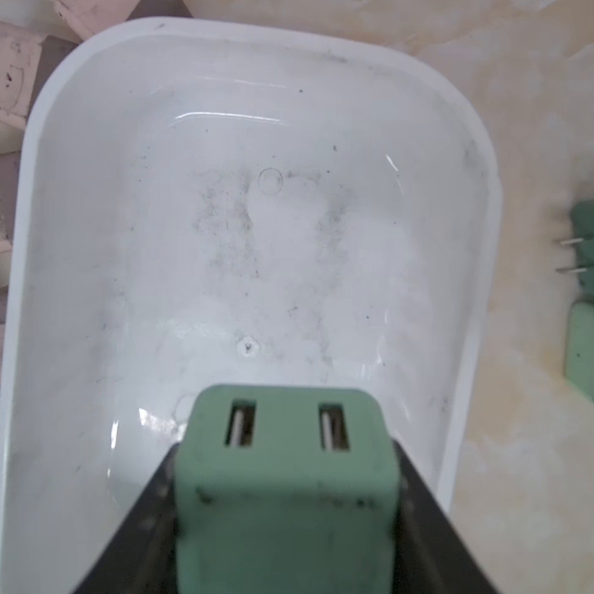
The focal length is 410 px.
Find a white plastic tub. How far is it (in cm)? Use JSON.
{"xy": [258, 212], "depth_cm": 20.6}
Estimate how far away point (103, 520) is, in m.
0.222
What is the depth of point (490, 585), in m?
0.061
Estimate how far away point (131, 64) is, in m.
0.159
